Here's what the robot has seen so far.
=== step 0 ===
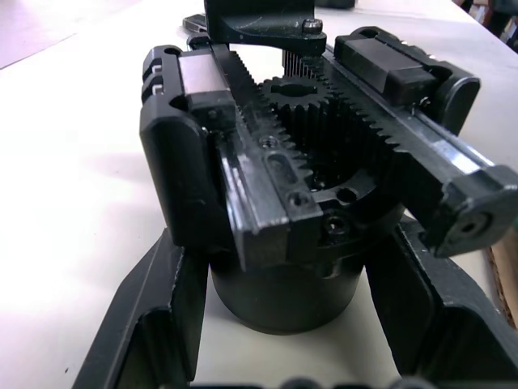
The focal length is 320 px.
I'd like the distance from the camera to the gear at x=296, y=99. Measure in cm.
7
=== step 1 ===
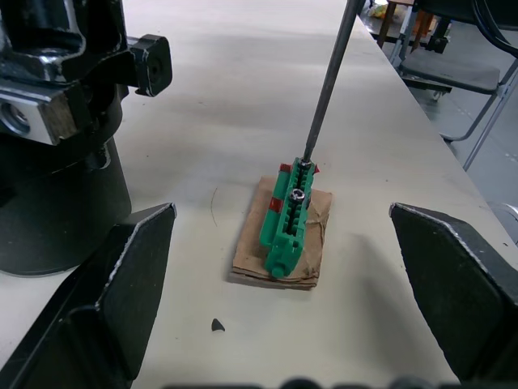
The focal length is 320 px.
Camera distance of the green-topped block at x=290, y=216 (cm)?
10
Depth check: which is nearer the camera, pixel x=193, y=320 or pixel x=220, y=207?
pixel x=193, y=320
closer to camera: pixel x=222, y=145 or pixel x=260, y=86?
pixel x=222, y=145
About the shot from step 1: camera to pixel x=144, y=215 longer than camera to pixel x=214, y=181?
Nope.
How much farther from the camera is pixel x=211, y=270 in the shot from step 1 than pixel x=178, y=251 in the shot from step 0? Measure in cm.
3
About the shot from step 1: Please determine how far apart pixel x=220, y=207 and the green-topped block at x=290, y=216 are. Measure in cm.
3
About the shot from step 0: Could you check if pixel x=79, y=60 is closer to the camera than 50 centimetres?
Yep.
